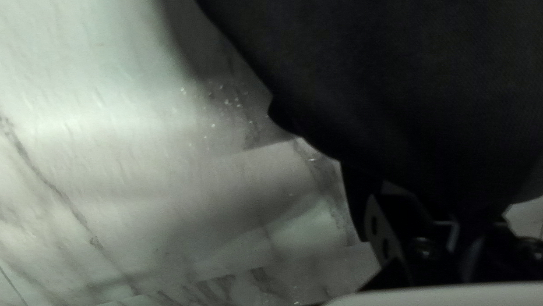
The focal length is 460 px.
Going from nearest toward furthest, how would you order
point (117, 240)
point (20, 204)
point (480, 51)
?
point (480, 51)
point (20, 204)
point (117, 240)

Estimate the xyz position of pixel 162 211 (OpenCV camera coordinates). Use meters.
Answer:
(-0.056, 0.030, 0.233)

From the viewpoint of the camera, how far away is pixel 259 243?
0.840ft

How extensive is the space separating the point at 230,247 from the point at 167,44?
4.65 inches

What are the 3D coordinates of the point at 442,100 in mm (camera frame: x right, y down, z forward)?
(45, -14, 129)

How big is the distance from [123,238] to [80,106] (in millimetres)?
78

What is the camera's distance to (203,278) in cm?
26.3

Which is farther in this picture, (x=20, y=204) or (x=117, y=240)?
(x=117, y=240)

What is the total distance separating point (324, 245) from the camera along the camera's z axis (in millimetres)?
266

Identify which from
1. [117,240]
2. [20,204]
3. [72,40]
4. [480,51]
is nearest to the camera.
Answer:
[480,51]

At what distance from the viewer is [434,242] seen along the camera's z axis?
11.9cm

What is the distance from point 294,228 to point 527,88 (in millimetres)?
151

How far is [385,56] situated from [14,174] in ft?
0.564

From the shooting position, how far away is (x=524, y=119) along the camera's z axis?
0.128 metres

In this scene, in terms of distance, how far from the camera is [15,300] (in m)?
0.245

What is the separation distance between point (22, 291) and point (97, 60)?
14.4 cm

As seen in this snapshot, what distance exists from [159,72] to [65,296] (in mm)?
147

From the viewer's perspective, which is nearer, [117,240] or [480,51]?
[480,51]

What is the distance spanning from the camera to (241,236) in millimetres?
251

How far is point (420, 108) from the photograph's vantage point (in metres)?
0.131

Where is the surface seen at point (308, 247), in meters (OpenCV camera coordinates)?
(0.021, 0.054, 0.265)

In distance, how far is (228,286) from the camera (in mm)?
270
